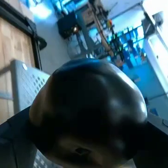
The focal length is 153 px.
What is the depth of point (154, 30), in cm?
392.4
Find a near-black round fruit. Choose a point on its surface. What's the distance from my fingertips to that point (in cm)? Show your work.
Where the fingertips would meet: pixel (84, 108), depth ≈ 10.9 cm
Near-black round fruit: pixel (88, 109), depth ≈ 7.0 cm
Forward = object depth − fingertip depth = 7.0 − 10.9 = -3.9 cm
Right of the fingertips ≈ -0.2 cm
Down from the fingertips ≈ -0.6 cm
Distance = √(forward² + right² + down²) = √((-3.9)² + (-0.2)² + (-0.6)²) = 4.0 cm
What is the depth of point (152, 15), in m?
3.87
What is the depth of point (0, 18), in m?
0.50
